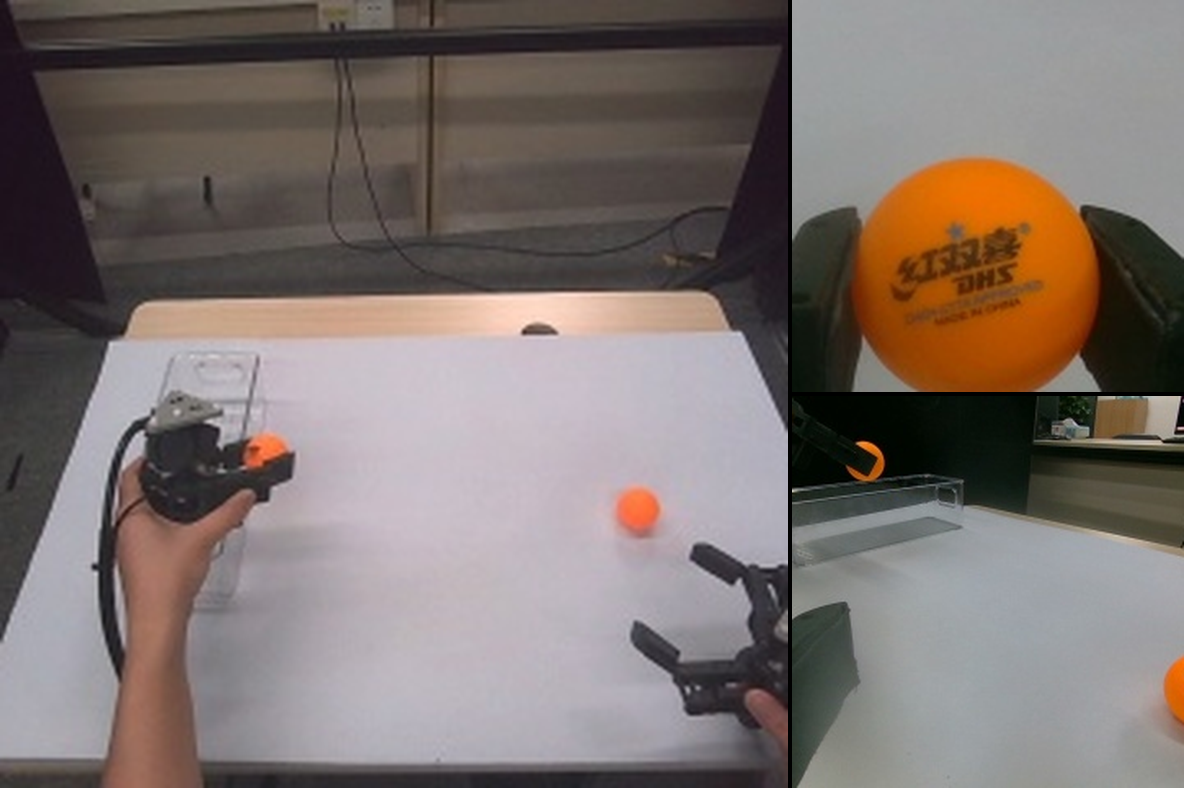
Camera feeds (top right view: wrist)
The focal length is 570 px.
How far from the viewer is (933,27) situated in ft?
1.109

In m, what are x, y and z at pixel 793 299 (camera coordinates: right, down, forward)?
(-0.026, 0.014, 0.071)

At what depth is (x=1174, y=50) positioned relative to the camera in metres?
0.393

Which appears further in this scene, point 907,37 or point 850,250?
point 907,37

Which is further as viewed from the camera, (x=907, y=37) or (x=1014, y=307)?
(x=907, y=37)

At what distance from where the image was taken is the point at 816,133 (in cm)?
25.9

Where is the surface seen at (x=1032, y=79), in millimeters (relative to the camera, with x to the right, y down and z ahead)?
(24, -67, 332)

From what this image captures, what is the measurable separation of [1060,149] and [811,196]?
0.432 feet

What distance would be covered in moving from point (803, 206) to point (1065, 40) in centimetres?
21.1

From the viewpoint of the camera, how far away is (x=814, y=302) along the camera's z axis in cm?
7.0

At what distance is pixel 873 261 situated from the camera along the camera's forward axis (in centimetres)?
8.2

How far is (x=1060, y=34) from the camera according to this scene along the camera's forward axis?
0.370m

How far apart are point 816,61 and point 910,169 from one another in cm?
8.6

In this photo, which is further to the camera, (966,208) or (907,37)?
(907,37)

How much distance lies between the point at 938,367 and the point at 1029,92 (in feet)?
0.853

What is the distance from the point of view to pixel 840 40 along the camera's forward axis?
12.13 inches

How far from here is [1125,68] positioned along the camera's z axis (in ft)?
1.196

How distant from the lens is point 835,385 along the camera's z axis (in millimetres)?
75

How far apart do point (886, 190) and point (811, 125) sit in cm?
5.1

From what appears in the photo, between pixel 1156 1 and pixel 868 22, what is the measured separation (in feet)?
0.725

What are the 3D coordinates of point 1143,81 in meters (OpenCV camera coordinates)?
(0.093, -0.069, 0.360)
